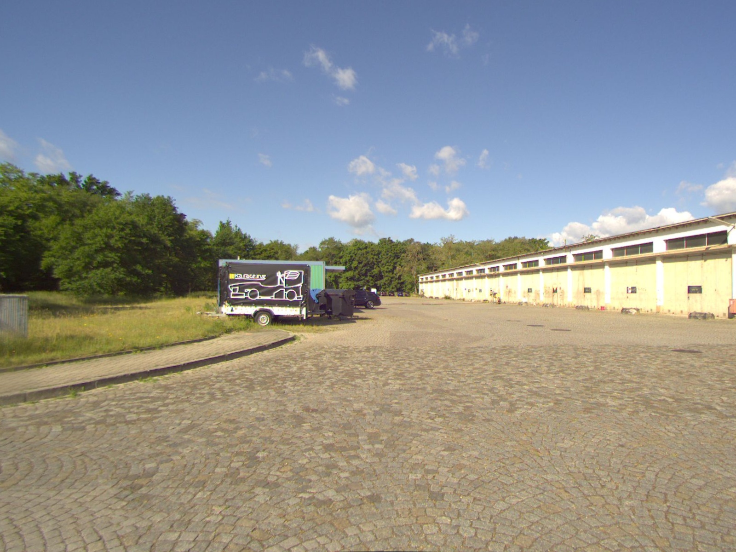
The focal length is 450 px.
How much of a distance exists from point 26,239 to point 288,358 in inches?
2398

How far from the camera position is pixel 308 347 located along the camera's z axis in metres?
11.2

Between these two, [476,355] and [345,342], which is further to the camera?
[345,342]

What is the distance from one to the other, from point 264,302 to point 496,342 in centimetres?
919

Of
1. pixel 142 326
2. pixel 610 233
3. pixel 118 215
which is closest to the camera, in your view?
pixel 142 326

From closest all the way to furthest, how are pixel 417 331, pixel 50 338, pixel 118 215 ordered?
pixel 50 338 < pixel 417 331 < pixel 118 215

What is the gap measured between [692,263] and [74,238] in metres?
51.1

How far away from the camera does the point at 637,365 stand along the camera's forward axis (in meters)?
8.53

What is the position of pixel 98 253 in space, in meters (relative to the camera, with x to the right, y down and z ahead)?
(-24.95, -2.03, 43.38)

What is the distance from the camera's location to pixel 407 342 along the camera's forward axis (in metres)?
12.6

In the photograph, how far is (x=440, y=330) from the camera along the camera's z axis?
623 inches

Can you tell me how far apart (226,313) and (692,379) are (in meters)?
15.2

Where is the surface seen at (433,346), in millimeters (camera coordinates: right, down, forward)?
(1748, 1787, 11942)

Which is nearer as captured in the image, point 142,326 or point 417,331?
point 142,326

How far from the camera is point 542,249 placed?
47176 mm

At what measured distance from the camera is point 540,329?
16215 mm

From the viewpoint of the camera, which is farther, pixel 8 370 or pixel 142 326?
pixel 142 326

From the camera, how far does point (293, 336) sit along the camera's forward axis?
13.9 m

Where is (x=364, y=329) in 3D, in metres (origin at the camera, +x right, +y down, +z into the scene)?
(-0.10, 1.79, 15.66)

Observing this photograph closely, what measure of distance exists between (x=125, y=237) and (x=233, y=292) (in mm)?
33648

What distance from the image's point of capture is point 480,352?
10.1 meters

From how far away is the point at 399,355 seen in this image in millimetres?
9934

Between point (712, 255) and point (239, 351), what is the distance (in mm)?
27550
